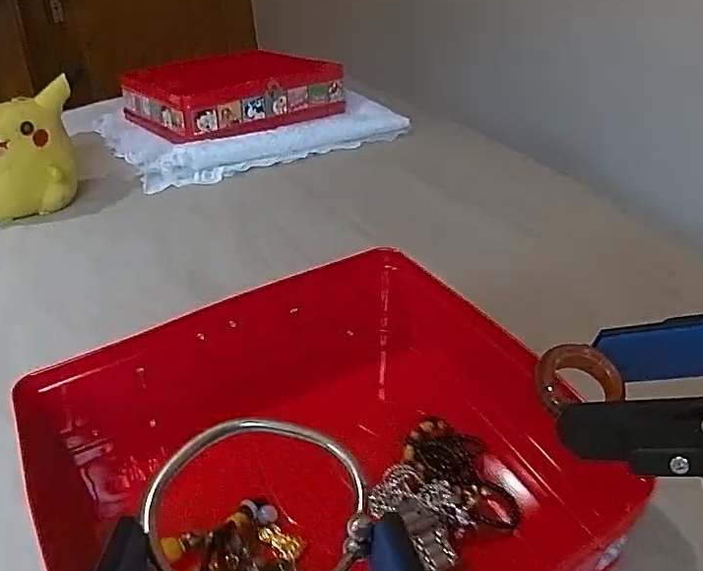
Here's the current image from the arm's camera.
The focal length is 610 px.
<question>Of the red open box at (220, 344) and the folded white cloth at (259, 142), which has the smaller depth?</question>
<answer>The red open box</answer>
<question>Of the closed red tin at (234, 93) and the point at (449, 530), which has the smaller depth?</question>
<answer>The point at (449, 530)</answer>
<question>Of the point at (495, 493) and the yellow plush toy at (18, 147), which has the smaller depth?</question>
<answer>The point at (495, 493)</answer>
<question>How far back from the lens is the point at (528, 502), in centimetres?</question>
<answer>30.0 centimetres</answer>
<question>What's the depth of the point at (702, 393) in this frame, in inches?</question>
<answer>14.5 inches</answer>
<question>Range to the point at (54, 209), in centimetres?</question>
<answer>61.5 centimetres</answer>
